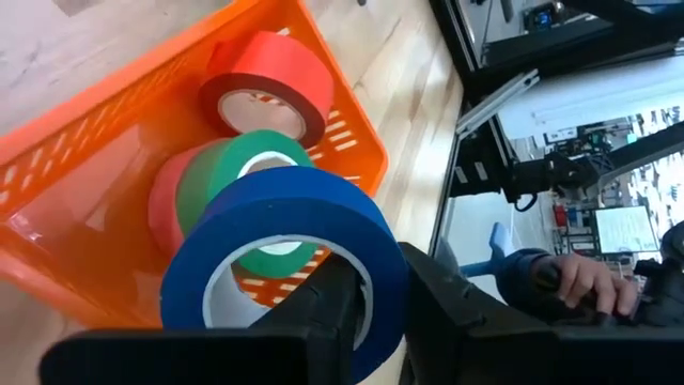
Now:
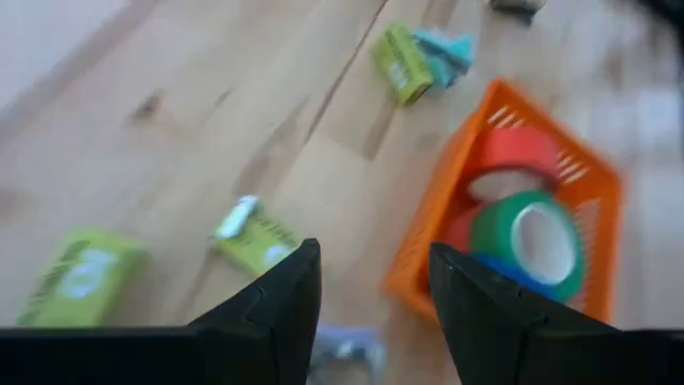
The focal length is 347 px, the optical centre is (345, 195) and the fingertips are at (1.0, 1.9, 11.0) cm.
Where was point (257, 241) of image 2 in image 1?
out of view
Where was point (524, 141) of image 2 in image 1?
[299, 63]
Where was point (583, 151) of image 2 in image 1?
[359, 119]
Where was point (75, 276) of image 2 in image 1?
out of view
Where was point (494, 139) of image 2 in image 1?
[260, 41]
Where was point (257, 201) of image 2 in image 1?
out of view
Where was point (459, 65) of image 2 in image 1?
out of view
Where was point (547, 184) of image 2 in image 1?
[308, 133]
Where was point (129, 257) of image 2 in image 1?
out of view
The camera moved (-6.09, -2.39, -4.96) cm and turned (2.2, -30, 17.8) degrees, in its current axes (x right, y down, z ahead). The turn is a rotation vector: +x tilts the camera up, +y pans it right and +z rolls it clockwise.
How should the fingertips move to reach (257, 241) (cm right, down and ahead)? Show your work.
Same point in image 1: out of view, so can't triangulate
Depth by eye ≈ 17.5 cm
Right of the camera = (x - centre x) × depth / focal length = (257 - 345) × 17.5 / 347 = -4.4 cm
Down from the camera = (y - centre y) × depth / focal length = (241 - 195) × 17.5 / 347 = 2.3 cm
From the fingertips = (right, down, depth) - fingertips = (-4.4, 2.3, 17.5) - (1.0, 1.9, 11.0) = (-5.4, 0.4, 6.5) cm
Between the fingers? no
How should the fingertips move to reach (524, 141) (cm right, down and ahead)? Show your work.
Same point in image 1: (299, 63)
Lens distortion: small
Corrected for the turn = (299, 63) rotated by (-2.2, 30, -17.8) degrees = (445, 65)
Disparity in x = 445 - 524 = -79 px
Pixels from centre = 445 - 345 = 100 px
Depth = (focal length × move right - pixels from centre × move ahead) / disparity = (347 × (-6.09) - 100 × (-4.96)) / (-79) = (-2113.23 - (-496)) / (-79) = -1617.23 / (-79) = 20.5 cm
Right of the camera = (x - centre x) × depth / focal length = (524 - 345) × 20.5 / 347 = 10.6 cm
Down from the camera = (y - centre y) × depth / focal length = (141 - 195) × 20.5 / 347 = -3.2 cm
From the fingertips = (right, down, depth) - fingertips = (10.6, -3.2, 20.5) - (1.0, 1.9, 11.0) = (9.6, -5.1, 9.5) cm
Between the fingers? no
